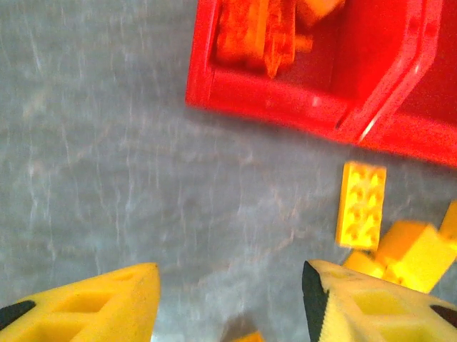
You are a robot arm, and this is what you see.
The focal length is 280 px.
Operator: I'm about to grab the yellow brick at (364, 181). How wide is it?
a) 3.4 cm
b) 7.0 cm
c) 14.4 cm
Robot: a) 3.4 cm
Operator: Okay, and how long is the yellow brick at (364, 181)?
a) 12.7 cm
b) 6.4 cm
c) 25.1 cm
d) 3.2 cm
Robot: b) 6.4 cm
